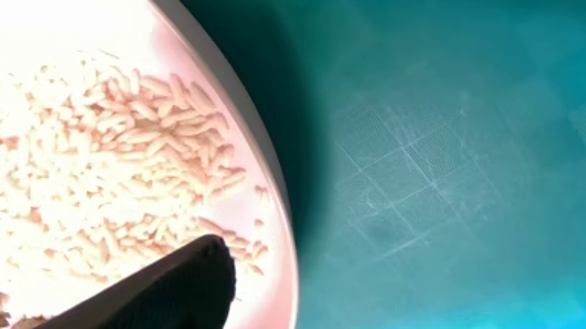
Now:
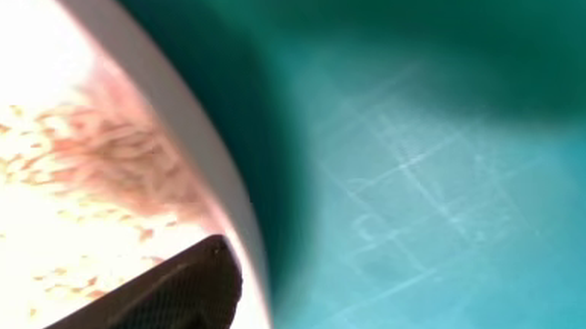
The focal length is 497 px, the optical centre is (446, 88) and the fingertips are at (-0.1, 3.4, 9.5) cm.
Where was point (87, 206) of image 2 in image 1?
[156, 172]
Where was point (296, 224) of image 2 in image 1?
[315, 193]
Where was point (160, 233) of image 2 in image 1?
[207, 198]
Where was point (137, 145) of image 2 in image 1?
[198, 122]
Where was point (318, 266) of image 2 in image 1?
[331, 230]
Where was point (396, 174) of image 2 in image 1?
[397, 154]
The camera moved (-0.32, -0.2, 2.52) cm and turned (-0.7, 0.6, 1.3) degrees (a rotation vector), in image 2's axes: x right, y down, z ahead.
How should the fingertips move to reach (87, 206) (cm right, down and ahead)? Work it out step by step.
Match in image 1: (156, 172)
Lens distortion: small
Corrected for the turn = (156, 172) rotated by (0.7, -0.6, -1.3) degrees = (152, 173)
Shift in x = 152 − 87 = 65 px
Pixels from centre = 152 − 446 = -294 px
Depth = (focal length × move right − pixels from centre × move ahead) ÷ shift = (497 × (-0.32) − (-294) × 2.52) ÷ 65 = (-159.04 − (-740.88)) ÷ 65 = 581.84 ÷ 65 = 9.0 cm
Right of the camera = (x − centre x) × depth ÷ focal length = (87 − 446) × 9.0 ÷ 497 = -6.5 cm
Down from the camera = (y − centre y) × depth ÷ focal length = (206 − 88) × 9.0 ÷ 497 = 2.1 cm
Offset = (right, down, depth) − fingertips = (-6.5, 2.1, 9.0) − (-0.1, 3.4, 9.5) = (-6.4, -1.3, -0.5) cm
Between the fingers? no
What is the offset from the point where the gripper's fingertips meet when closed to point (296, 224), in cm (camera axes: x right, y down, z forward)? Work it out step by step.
Match in image 1: (315, 193)
Lens distortion: small
Corrected for the turn = (315, 193) rotated by (0.7, -0.6, -1.3) degrees = (312, 190)
Shift in y = 190 − 224 = -34 px
Pixels from centre = 190 − 88 = 102 px
Depth = (focal length × move down − pixels from centre × move ahead) ÷ shift = (497 × (-0.2) − 102 × 2.52) ÷ (-34) = (-99.4 − 257.04) ÷ (-34) = -356.44 ÷ (-34) = 10.5 cm
Right of the camera = (x − centre x) × depth ÷ focal length = (296 − 446) × 10.5 ÷ 497 = -3.2 cm
Down from the camera = (y − centre y) × depth ÷ focal length = (224 − 88) × 10.5 ÷ 497 = 2.9 cm
Offset = (right, down, depth) − fingertips = (-3.2, 2.9, 10.5) − (-0.1, 3.4, 9.5) = (-3.1, -0.5, 1.0) cm
Between the fingers? maybe
